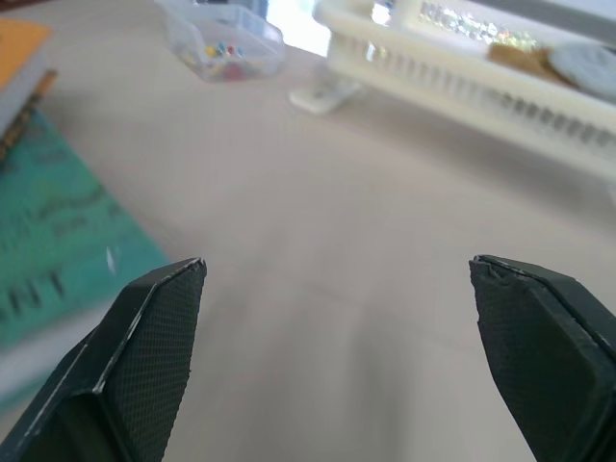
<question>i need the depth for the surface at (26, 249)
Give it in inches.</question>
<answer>6.3 in</answer>
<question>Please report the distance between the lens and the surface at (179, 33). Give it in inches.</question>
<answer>15.1 in</answer>
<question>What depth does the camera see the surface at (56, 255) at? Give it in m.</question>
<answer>0.160 m</answer>
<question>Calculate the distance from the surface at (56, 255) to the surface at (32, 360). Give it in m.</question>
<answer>0.045 m</answer>
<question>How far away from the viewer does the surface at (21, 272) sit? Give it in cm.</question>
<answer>15.1 cm</answer>
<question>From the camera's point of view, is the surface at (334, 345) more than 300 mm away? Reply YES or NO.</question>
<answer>NO</answer>
